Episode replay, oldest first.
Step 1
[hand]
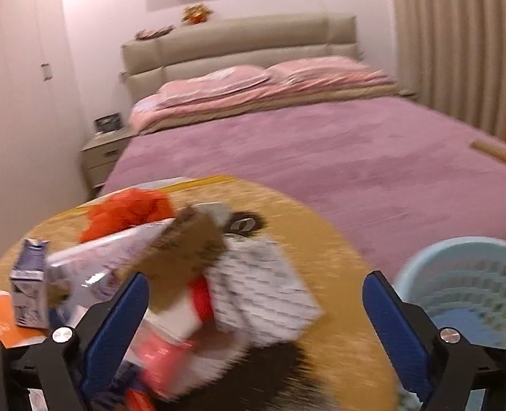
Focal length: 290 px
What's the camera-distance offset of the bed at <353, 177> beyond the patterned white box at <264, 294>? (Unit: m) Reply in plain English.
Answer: Measured from the camera, the bed at <353, 177> sits behind the patterned white box at <264, 294> by 0.592 m.
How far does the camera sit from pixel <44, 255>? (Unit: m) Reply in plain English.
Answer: From where the picture was taken, pixel <44, 255> is about 0.259 m away.
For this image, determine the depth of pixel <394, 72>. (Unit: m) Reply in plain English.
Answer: The distance between the lens and pixel <394, 72> is 2.337 m.
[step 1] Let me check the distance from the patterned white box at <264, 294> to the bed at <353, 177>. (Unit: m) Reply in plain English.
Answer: distance from the patterned white box at <264, 294> to the bed at <353, 177> is roughly 0.675 m
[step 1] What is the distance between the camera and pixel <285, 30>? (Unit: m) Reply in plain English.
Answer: The depth of pixel <285, 30> is 1.916 m.
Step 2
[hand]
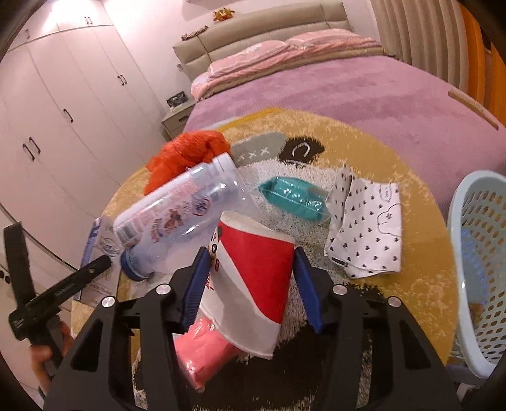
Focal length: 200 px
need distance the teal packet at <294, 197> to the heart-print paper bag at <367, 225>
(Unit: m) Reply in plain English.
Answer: Taking depth into account, the teal packet at <294, 197> and the heart-print paper bag at <367, 225> are 0.063 m apart.
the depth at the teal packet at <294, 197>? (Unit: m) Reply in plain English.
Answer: Looking through the camera, the teal packet at <294, 197> is about 0.140 m away.
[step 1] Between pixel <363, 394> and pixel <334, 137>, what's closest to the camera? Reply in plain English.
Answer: Of pixel <363, 394> and pixel <334, 137>, the one in front from the camera's view is pixel <363, 394>.
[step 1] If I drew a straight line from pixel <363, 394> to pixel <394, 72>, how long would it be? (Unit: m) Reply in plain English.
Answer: The distance from pixel <363, 394> to pixel <394, 72> is 2.891 m.
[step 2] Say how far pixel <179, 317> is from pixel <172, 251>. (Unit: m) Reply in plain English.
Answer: Taking depth into account, pixel <179, 317> and pixel <172, 251> are 0.105 m apart.
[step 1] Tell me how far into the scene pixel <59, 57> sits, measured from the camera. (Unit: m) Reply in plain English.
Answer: Pixel <59, 57> lies at roughly 1.640 m from the camera.
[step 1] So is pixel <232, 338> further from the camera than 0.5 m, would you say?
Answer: no
